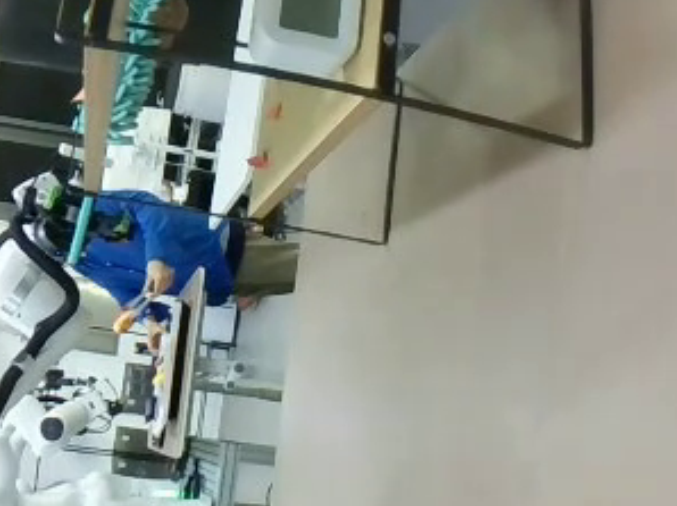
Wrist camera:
**Is the spot at (382,221) in excess of 50 inches from the lens? Write 1 for yes and 0 for no.**
0

**The spot at (314,475) — depth? Measure in inches.**
40.8 inches

**Which is closer: the spot at (239,116), the spot at (494,309)?**
The spot at (494,309)

**How far back from the lens is the spot at (194,121)? Measure in inches.**
213.6 inches

